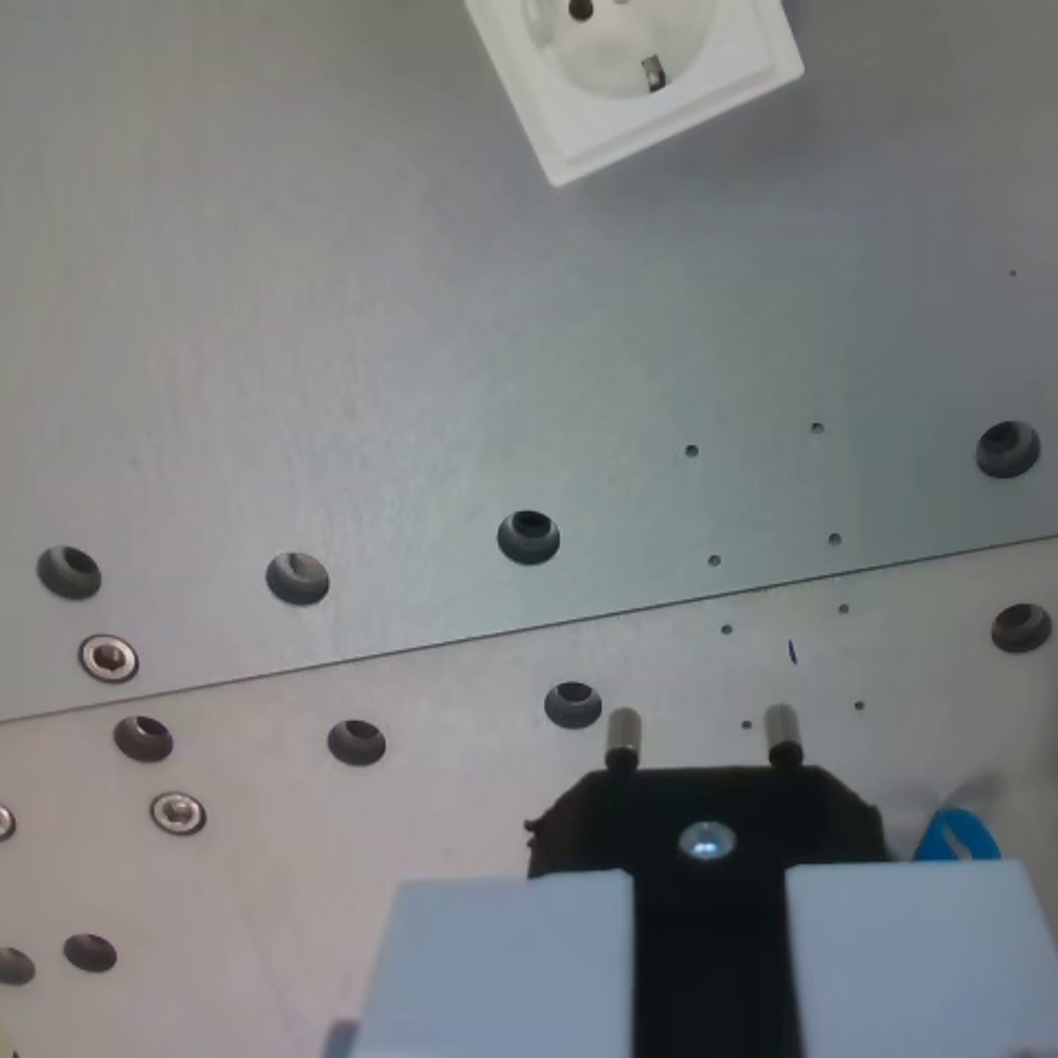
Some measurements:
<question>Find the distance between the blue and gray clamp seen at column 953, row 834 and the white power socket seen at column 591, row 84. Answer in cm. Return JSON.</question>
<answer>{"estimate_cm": 26.4}</answer>
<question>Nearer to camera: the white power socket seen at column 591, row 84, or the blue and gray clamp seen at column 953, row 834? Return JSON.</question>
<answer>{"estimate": "white power socket"}</answer>
